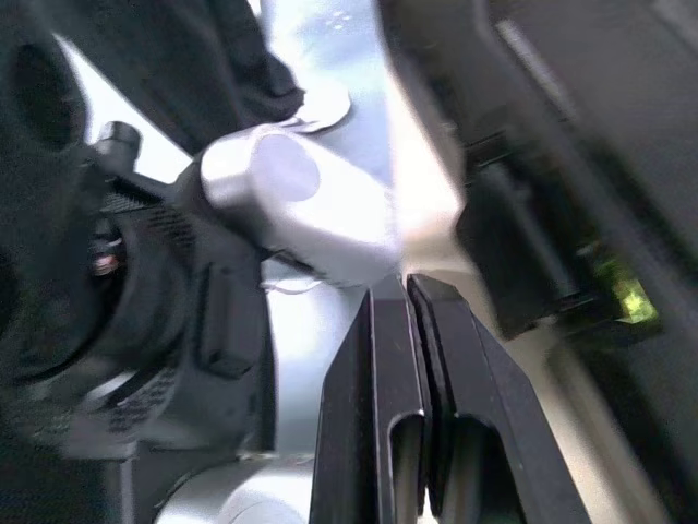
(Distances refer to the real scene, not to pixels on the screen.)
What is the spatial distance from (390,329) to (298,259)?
0.283 metres

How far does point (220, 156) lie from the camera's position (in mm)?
313

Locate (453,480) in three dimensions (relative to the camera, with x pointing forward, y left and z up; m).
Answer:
(0.065, -0.016, -0.033)

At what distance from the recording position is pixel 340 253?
35.7cm

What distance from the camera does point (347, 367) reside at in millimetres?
70

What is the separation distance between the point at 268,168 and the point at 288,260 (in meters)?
0.078

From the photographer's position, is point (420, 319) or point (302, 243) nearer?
point (420, 319)

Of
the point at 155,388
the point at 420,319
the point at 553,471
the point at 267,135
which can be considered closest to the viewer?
the point at 553,471

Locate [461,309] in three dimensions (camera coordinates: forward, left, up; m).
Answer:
(0.078, -0.021, -0.008)

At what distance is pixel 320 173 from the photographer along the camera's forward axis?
0.347m

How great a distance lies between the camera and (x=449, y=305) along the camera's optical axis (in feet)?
0.257

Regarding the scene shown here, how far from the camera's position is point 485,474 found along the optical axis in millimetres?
61

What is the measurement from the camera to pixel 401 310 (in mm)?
77

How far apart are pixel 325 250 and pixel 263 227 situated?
5.6cm

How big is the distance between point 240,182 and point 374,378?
263mm

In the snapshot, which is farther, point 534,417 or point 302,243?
point 302,243

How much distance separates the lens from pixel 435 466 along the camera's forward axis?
66 mm

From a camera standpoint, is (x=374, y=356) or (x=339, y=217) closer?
(x=374, y=356)

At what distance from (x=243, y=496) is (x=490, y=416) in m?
0.219

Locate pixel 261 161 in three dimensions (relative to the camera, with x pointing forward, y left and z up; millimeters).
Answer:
(310, 60, 73)

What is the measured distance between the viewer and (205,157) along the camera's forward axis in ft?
1.047

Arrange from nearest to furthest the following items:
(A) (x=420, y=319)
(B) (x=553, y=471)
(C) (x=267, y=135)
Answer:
(B) (x=553, y=471) → (A) (x=420, y=319) → (C) (x=267, y=135)

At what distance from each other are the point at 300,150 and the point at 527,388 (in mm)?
301
